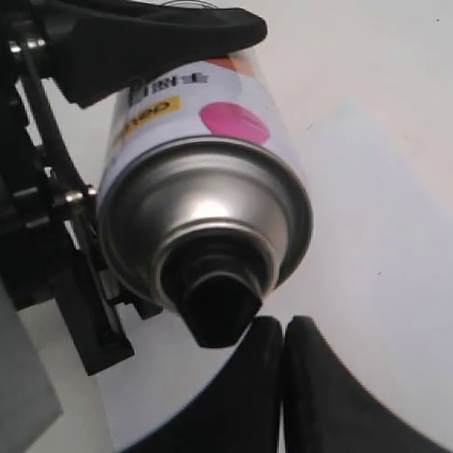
From the hand camera's perspective, the can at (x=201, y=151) is offset from the gripper centerline by 46 millimetres up.
The sideways correction needed to align the end effector with the can is 20 millimetres left.
From where the picture was taken, the can is about 136 millimetres away.
